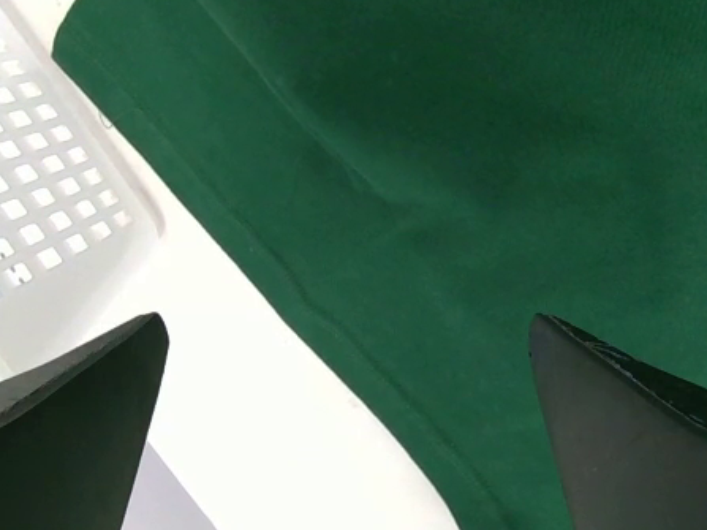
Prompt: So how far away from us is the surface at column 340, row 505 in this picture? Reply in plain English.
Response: 12.6 in or so.

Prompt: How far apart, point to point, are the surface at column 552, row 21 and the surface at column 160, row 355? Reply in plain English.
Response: About 5.0 in apart.

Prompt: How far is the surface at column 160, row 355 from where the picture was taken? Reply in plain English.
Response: The depth is 5.9 in.

